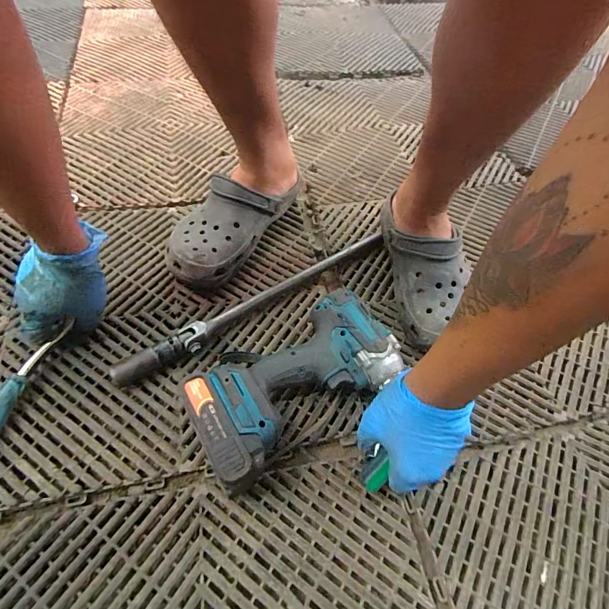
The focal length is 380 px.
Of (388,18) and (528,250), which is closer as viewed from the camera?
(528,250)

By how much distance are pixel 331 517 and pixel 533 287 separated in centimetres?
29.7

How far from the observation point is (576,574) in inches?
13.82

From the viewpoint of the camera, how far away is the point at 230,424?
1.118ft

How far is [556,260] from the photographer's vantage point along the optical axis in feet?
0.59

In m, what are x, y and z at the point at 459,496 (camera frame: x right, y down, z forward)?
(0.159, 0.197, 0.390)

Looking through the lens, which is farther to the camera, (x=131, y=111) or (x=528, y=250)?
(x=131, y=111)

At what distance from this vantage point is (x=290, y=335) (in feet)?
1.59

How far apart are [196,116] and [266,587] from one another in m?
0.76

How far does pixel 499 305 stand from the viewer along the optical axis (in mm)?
216

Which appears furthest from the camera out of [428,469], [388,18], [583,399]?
[388,18]

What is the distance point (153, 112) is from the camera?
749mm

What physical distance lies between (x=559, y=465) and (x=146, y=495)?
436 mm

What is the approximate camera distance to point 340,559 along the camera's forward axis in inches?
13.91

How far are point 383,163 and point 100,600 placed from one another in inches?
28.08

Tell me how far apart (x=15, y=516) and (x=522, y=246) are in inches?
19.30

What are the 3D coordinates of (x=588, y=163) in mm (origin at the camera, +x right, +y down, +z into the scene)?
(120, -60, 161)

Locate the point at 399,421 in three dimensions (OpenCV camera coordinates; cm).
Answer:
(8.2, 10.2, 33.1)

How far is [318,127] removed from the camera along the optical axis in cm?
75.5

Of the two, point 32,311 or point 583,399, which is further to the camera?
point 583,399

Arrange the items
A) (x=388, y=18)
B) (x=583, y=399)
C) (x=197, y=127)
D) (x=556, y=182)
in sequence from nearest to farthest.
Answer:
(x=556, y=182)
(x=583, y=399)
(x=197, y=127)
(x=388, y=18)

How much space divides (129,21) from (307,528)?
1.20 meters

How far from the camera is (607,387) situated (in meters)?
0.47
